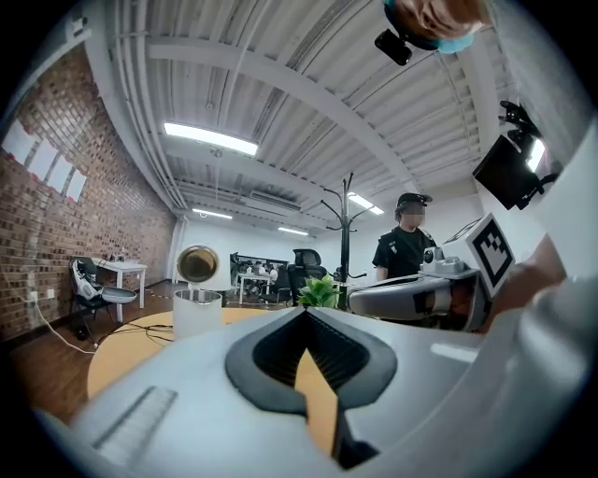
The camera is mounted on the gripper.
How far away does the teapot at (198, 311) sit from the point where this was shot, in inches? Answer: I'd estimate 10.5 inches.
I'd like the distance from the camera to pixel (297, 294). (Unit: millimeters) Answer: Depth: 1391 millimeters.
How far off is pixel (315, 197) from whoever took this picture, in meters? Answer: Roughly 3.280 meters.
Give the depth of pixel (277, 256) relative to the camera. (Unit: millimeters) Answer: Maybe 4980 millimeters.
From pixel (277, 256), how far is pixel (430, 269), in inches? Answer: They're about 196.6 inches apart.
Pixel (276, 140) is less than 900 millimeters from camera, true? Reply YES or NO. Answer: NO
